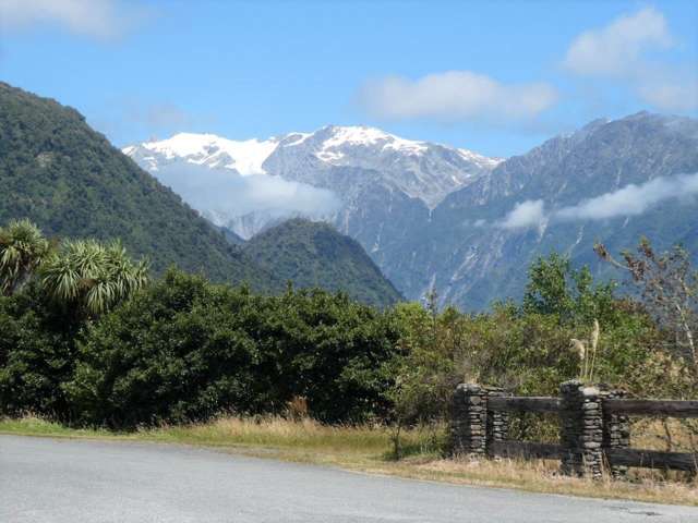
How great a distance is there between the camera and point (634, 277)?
2019 centimetres

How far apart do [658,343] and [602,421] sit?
11.1ft

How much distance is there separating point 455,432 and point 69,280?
19.0m

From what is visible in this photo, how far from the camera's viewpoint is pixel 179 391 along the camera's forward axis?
31.1 meters

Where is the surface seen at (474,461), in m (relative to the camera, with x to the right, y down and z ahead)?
(2.82, 4.48, 20.11)

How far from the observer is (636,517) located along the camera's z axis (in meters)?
12.1

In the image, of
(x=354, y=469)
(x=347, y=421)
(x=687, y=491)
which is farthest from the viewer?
(x=347, y=421)

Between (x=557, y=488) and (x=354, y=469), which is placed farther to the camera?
(x=354, y=469)

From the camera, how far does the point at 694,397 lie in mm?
18484

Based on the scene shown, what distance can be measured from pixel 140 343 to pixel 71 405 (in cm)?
513

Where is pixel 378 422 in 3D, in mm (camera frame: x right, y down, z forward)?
(996, 5340, 29797)

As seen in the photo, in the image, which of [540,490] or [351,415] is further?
[351,415]

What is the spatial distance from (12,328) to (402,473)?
22.4m

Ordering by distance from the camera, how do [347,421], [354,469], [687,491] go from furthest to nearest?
[347,421], [354,469], [687,491]

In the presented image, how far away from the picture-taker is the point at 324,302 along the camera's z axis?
105ft

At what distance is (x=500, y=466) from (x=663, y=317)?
494 centimetres

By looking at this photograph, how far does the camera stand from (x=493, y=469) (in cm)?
1878

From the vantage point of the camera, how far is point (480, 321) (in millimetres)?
23625

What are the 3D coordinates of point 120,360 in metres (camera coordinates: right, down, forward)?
(-8.08, 3.49, 31.75)

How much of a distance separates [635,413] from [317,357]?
1546 cm

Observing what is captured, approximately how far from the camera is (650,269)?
20.1 meters

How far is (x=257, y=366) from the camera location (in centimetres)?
3150
